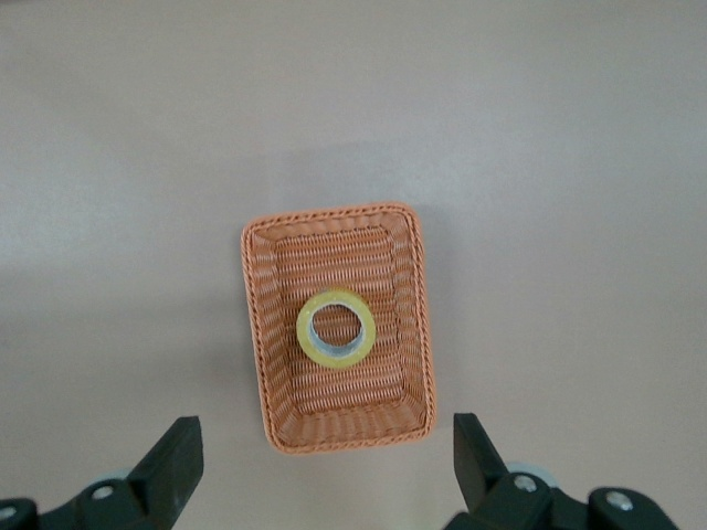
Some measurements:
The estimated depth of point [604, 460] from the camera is 67.7 cm.
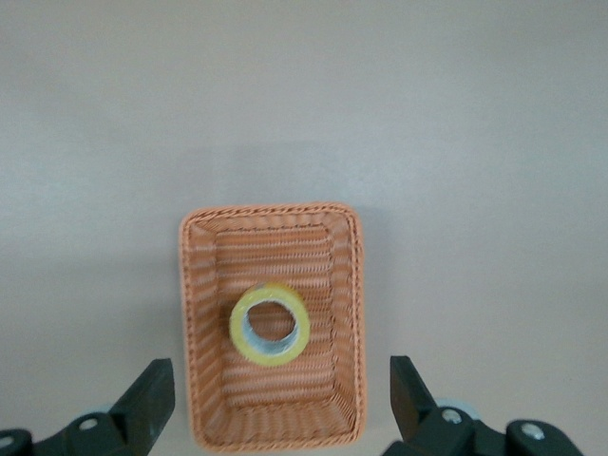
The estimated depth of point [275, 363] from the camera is 51.4 cm.
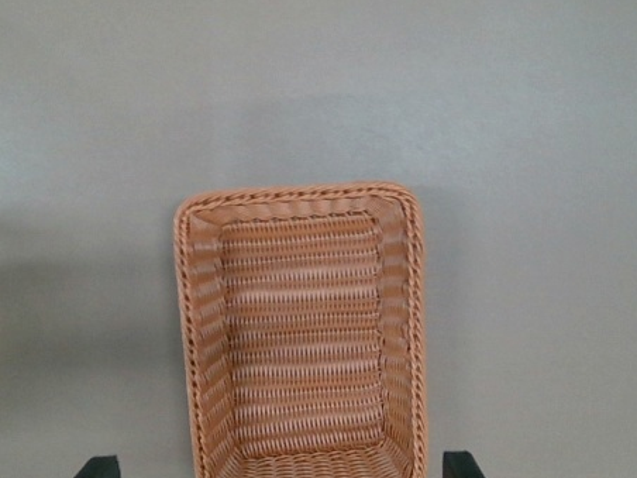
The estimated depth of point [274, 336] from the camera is 60.6 cm.
